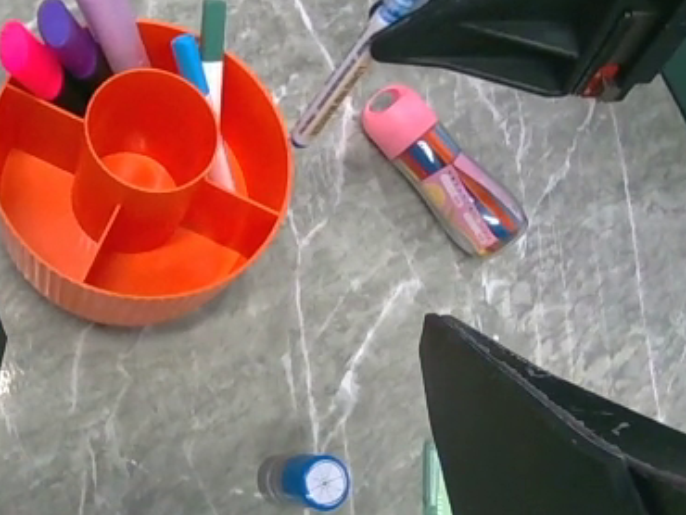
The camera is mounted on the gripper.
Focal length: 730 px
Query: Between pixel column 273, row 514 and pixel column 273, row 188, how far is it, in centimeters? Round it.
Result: Roughly 19 centimeters.
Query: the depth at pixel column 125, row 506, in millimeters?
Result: 386 millimeters or so.
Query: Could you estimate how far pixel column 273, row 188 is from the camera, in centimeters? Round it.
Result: 38 centimeters.
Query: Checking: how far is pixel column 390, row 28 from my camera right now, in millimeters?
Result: Maybe 296 millimeters.
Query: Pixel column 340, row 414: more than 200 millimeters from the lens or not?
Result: yes
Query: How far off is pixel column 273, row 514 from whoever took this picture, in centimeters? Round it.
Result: It's 42 centimeters away.
